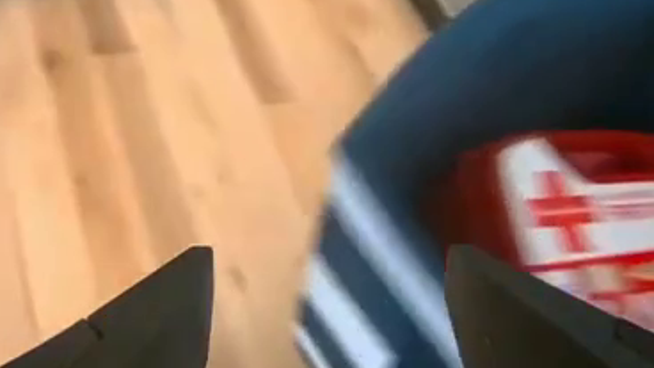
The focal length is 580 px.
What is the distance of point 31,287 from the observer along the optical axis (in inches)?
15.56

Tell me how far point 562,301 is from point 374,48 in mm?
553

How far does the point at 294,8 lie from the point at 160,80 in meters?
0.177

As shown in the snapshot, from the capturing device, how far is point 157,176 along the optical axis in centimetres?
46.7

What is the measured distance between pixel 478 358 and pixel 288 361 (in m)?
0.353

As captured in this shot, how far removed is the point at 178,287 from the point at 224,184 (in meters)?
0.405

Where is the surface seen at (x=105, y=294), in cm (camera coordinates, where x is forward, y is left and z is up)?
(41.0, 16.2, -8.1)

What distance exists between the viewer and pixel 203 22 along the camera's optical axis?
22.11 inches

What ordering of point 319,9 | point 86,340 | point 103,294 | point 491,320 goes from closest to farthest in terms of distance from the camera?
point 86,340 < point 491,320 < point 103,294 < point 319,9

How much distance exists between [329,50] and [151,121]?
0.204 meters

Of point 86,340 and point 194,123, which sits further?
point 194,123

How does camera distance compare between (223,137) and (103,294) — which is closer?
(103,294)

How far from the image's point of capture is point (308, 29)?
23.61 inches

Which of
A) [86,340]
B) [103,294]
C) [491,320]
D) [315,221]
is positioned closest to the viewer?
[86,340]

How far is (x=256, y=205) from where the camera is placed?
482 mm

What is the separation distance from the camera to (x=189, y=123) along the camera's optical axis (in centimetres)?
50.1

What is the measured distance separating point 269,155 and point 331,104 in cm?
9.1

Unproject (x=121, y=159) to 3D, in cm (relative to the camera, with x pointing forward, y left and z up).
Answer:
(46.5, 17.1, 2.1)

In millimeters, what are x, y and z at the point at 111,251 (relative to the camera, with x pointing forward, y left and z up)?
(425, 164, -51)

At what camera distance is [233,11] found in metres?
0.582

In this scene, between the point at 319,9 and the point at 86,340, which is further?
the point at 319,9

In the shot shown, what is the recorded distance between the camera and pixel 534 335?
0.079 m

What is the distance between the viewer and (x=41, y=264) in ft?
1.328
